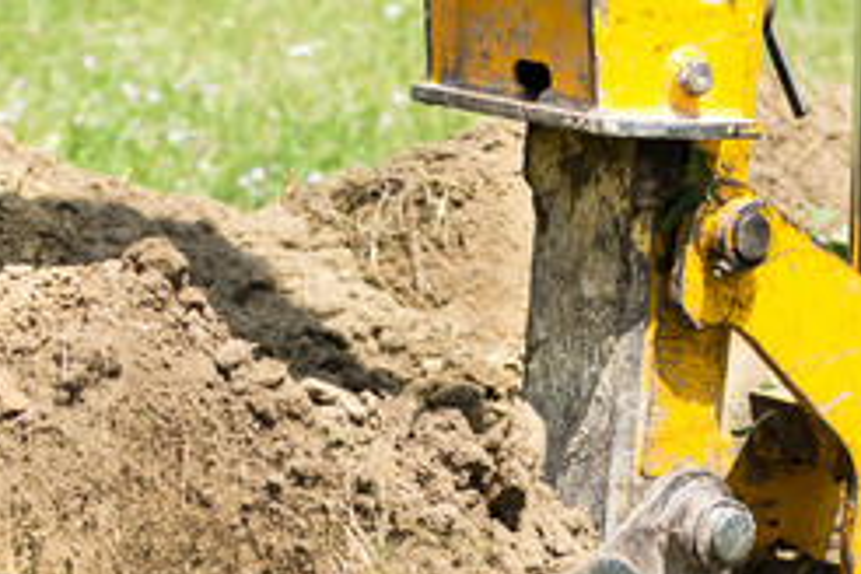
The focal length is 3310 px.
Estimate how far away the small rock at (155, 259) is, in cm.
502.3
